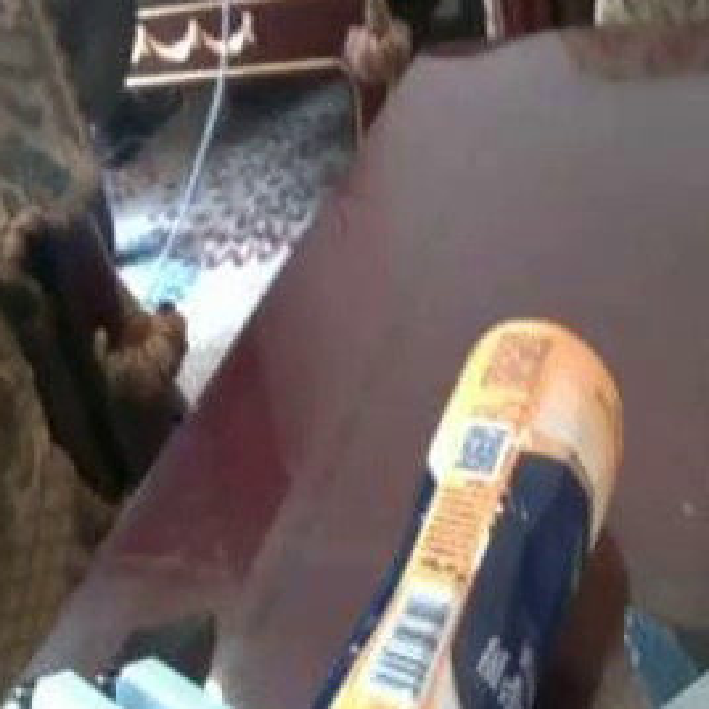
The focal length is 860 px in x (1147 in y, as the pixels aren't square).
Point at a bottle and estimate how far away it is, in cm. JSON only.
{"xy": [451, 649], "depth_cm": 24.1}
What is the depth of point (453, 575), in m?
0.258
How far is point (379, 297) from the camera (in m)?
0.507
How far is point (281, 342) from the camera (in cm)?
49.5
